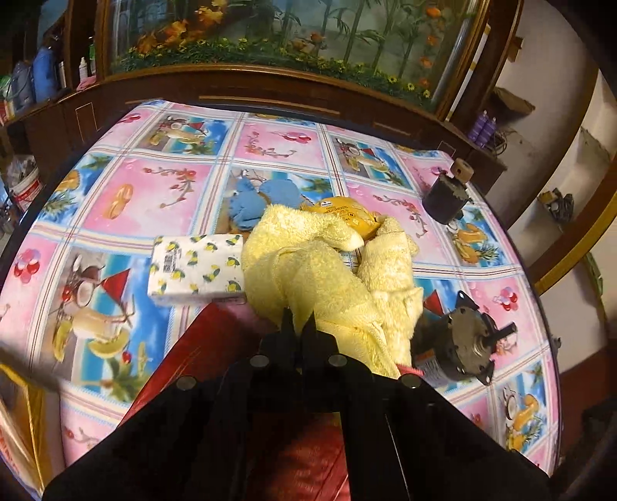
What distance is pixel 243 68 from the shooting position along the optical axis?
78.2 centimetres

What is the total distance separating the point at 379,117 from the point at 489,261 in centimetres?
102.7

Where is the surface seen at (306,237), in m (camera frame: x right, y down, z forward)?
(0.007, -0.011, 0.172)

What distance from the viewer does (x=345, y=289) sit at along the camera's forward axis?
0.13 m

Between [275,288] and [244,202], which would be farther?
[244,202]

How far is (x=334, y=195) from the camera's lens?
0.28 metres

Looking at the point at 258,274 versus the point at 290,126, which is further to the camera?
the point at 290,126

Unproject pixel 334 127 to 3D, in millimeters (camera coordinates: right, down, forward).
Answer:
(76, -248, 422)

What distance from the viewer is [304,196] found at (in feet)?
0.88

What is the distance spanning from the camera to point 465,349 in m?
0.12

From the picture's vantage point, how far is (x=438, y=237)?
0.28 metres

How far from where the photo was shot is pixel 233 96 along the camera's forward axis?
88.4cm

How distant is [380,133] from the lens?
1.538ft

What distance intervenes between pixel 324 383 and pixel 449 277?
0.792 feet

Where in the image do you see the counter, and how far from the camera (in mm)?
[116, 185], 211 mm

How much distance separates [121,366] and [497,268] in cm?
46.1

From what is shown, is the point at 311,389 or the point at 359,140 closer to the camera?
the point at 311,389

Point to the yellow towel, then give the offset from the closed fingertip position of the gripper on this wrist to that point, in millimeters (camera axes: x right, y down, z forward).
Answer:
[328,278], offset (18, -21, 0)

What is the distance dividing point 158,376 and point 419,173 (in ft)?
1.58
